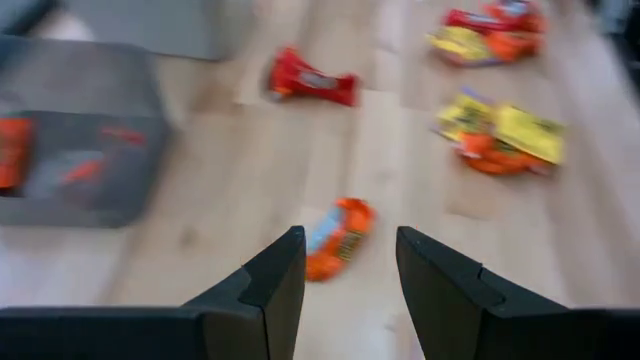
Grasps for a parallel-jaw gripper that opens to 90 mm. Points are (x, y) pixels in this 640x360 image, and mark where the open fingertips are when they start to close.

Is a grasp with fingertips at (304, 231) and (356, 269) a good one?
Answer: Yes

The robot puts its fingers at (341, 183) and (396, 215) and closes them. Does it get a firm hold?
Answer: No

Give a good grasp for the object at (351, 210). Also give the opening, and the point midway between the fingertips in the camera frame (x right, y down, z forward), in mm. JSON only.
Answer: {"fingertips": [[309, 221], [366, 260]], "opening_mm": 56, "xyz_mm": [12, 46, 264]}

